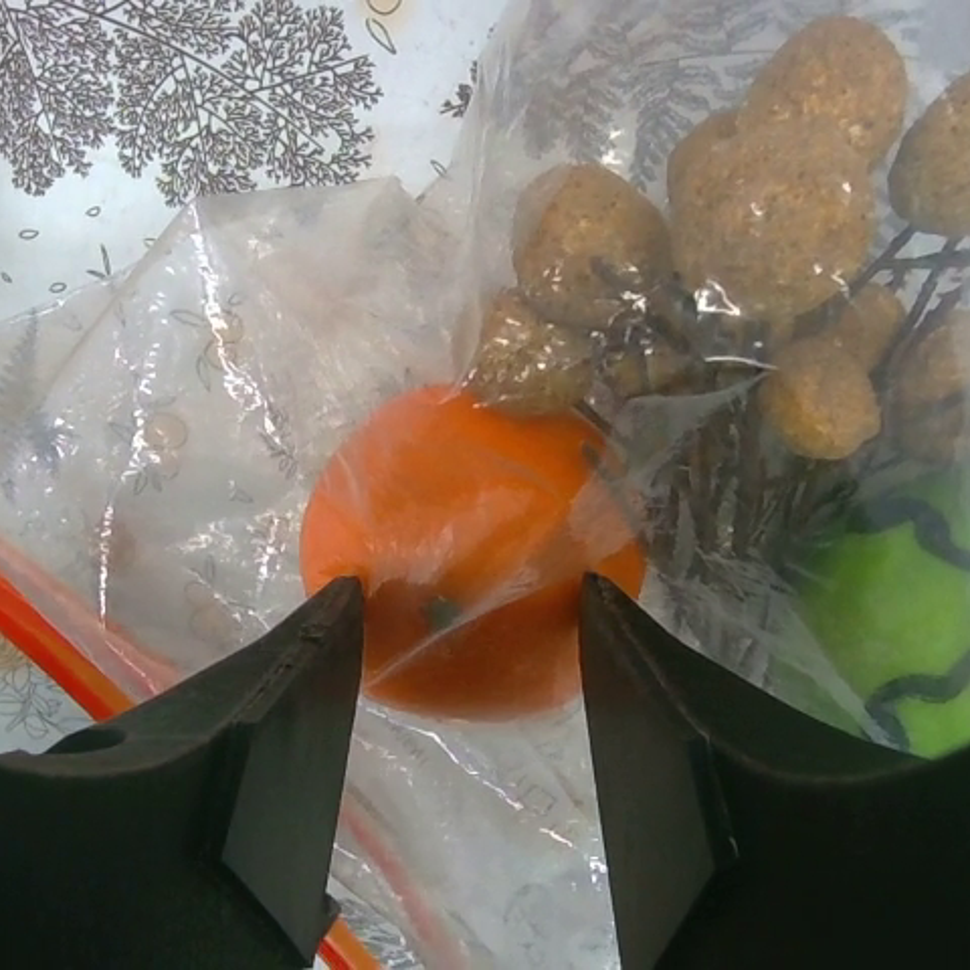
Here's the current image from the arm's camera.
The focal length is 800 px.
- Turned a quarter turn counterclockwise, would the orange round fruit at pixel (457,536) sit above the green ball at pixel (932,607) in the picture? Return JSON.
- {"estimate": "no"}
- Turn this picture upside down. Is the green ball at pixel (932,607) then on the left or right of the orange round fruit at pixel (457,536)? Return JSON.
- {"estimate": "left"}
